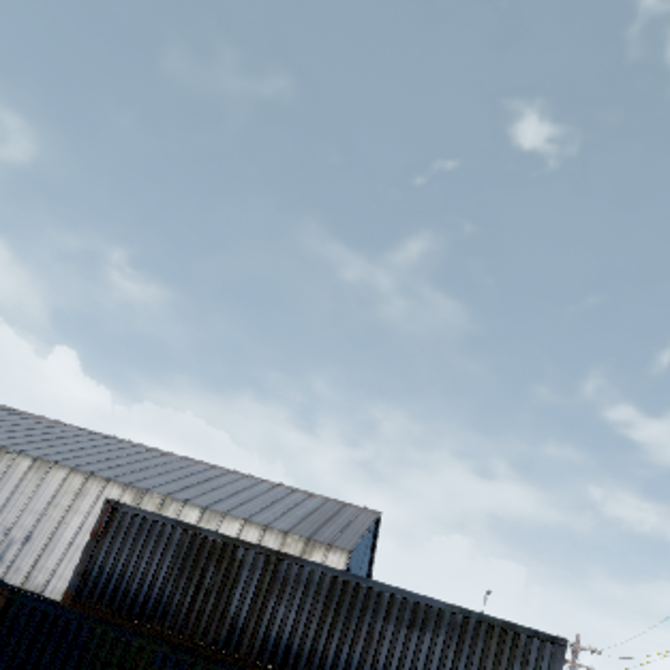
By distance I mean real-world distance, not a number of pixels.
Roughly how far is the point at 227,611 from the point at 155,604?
1.91 meters

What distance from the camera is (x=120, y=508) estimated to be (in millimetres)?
17791

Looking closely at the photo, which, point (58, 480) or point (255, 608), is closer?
point (255, 608)

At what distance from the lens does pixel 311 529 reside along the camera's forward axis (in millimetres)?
44048

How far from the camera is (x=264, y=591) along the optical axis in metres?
16.4

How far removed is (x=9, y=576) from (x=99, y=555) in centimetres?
2865

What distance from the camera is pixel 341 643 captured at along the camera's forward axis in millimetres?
15631

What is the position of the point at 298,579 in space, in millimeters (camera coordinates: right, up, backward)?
(-947, -6339, -16498)

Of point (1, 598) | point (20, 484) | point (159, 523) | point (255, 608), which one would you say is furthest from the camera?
point (20, 484)

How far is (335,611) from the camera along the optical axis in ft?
52.6

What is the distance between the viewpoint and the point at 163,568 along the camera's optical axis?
16.9 m

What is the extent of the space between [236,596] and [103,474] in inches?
1289

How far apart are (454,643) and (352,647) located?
243cm

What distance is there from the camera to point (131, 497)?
4401cm

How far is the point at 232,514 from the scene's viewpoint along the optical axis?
142ft

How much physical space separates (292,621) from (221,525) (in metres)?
27.9

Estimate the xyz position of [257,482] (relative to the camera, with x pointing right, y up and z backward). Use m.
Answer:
(-6.38, -12.69, -54.13)

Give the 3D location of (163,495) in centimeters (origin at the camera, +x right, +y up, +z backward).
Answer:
(-1153, -1127, -4411)

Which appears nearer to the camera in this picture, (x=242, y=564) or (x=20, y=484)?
(x=242, y=564)

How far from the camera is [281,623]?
1596 centimetres

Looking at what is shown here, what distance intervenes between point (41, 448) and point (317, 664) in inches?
1573

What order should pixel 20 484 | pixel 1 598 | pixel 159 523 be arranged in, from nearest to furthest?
pixel 1 598 < pixel 159 523 < pixel 20 484
